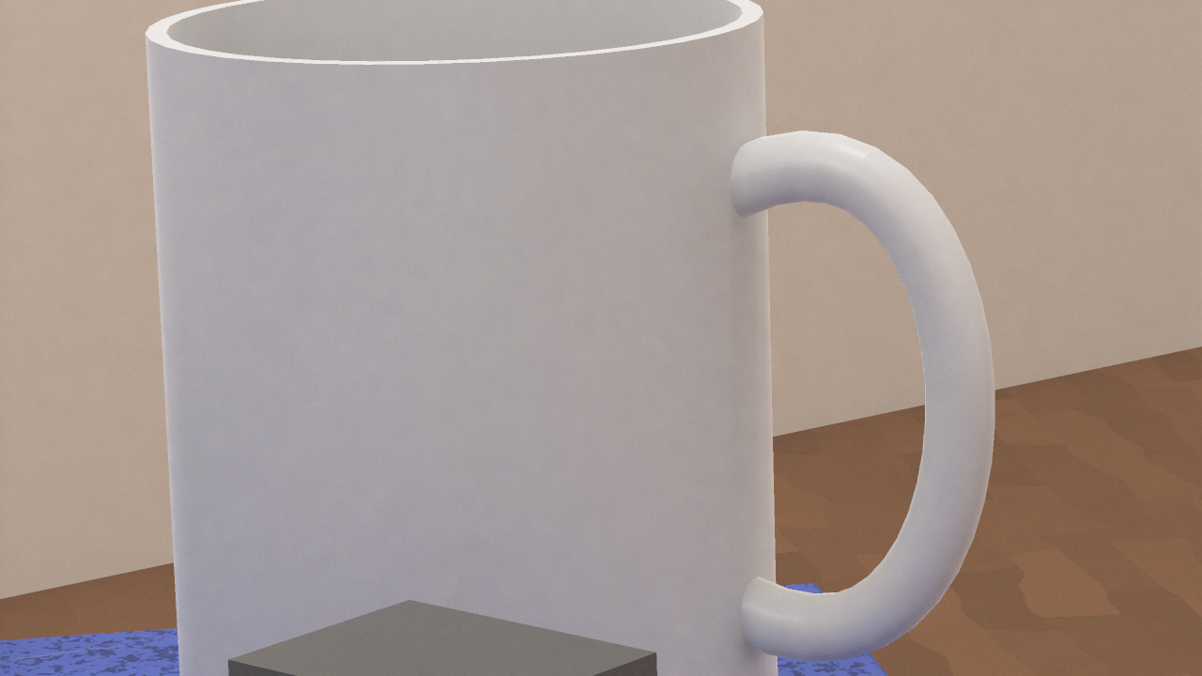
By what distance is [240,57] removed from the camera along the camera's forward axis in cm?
55.7

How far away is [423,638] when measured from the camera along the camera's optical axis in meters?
0.502

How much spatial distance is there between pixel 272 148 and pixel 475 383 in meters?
0.043

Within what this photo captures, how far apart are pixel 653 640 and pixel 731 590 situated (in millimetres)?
17

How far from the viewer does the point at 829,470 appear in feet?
11.779

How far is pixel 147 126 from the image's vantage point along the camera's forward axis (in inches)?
128.88

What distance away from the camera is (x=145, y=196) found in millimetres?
3282

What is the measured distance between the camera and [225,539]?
57.6 centimetres

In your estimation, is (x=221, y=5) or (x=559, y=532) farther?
(x=221, y=5)

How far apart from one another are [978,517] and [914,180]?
0.161ft

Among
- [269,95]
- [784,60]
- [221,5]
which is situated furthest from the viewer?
[784,60]

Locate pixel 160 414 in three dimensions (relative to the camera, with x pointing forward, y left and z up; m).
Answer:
(3.322, 0.362, -0.063)

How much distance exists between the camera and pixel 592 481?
1.844 ft

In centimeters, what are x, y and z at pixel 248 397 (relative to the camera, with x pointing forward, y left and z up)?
(56.7, 4.9, -0.8)

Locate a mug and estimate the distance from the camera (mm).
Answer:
(516, 328), 555 mm

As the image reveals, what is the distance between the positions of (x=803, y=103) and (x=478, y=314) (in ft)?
10.318

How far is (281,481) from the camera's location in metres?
0.566
